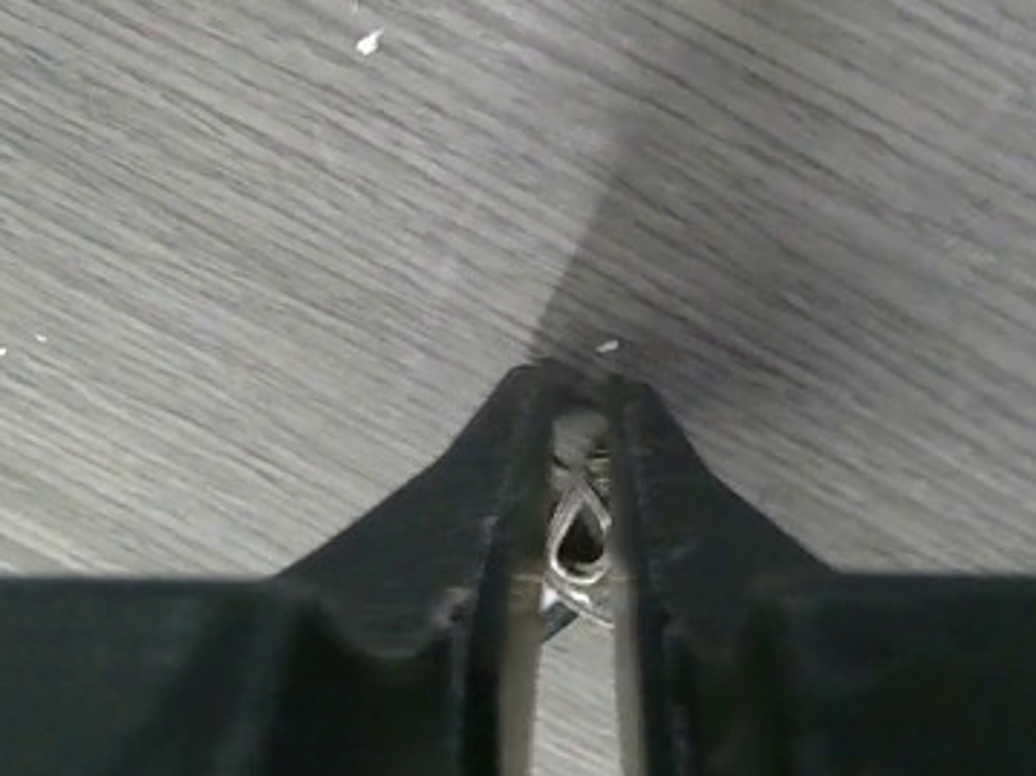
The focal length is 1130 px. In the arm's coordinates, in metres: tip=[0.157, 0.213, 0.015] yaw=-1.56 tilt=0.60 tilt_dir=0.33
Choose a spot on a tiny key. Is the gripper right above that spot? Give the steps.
Tiny key: pixel (584, 540)
Spot straight below the gripper: (580, 396)
Error right in the image ≈ 0.002 m
Error up in the image ≈ -0.019 m
Image right, in the arm's axes = (cos(yaw), sin(yaw)) = (cos(-1.56), sin(-1.56)) = (0.011, -1.000)
Image up, in the arm's axes = (-sin(yaw), cos(yaw)) = (1.000, 0.011)
Move = error right * image right + error up * image up = 0.002 * (0.011, -1.000) + (-0.019) * (1.000, 0.011) = (-0.019, -0.002) m
New position = tip + move = (0.157, 0.213) + (-0.019, -0.002) = (0.138, 0.211) m
Distance to move = sqrt((-0.019)^2 + (-0.002)^2) = 0.019 m
Lined up (within 0.02 m)? 0.019 < 0.02, so yes
